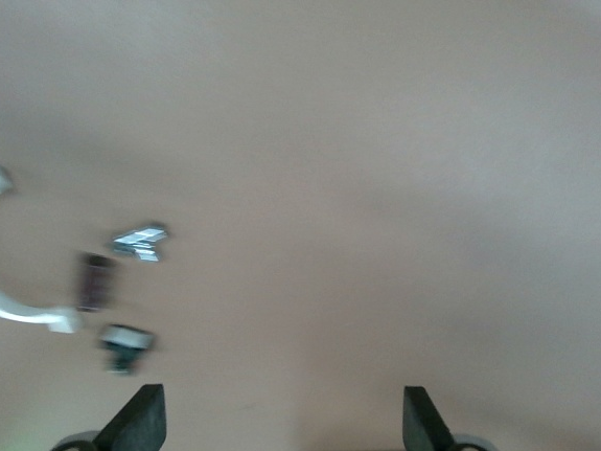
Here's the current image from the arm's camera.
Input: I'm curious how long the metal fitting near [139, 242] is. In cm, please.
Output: approximately 5.2 cm
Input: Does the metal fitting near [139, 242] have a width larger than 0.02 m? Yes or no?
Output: yes
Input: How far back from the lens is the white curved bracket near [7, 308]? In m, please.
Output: approximately 0.468 m
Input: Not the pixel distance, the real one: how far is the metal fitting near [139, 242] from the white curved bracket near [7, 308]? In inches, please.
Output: approximately 7.3 in
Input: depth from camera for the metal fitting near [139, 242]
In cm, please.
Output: approximately 44.2 cm
